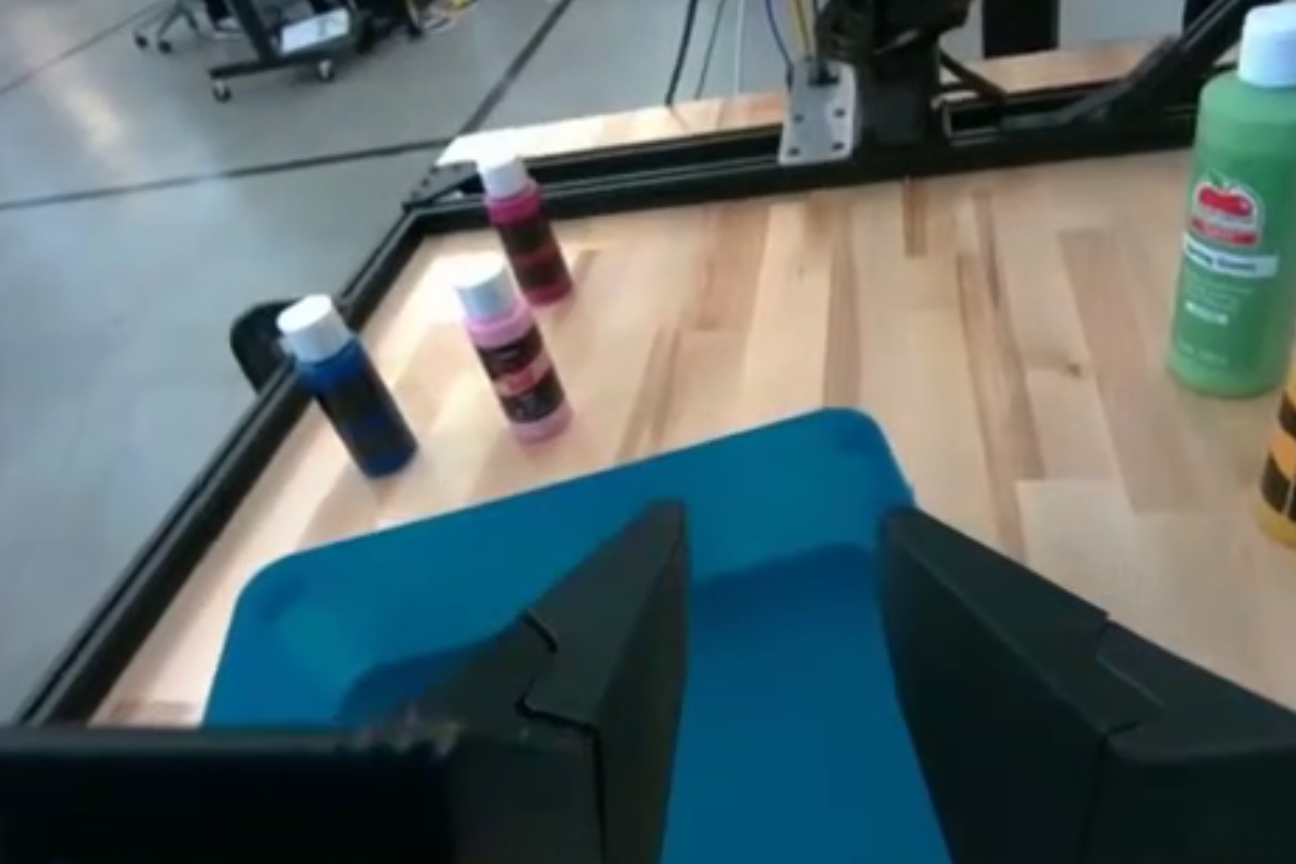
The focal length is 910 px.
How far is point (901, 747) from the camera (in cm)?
31.3
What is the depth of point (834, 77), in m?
0.697
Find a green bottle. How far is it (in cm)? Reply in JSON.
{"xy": [1274, 105], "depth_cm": 32.7}
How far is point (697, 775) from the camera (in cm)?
32.1
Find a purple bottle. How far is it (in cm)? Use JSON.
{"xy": [503, 329], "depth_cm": 44.4}
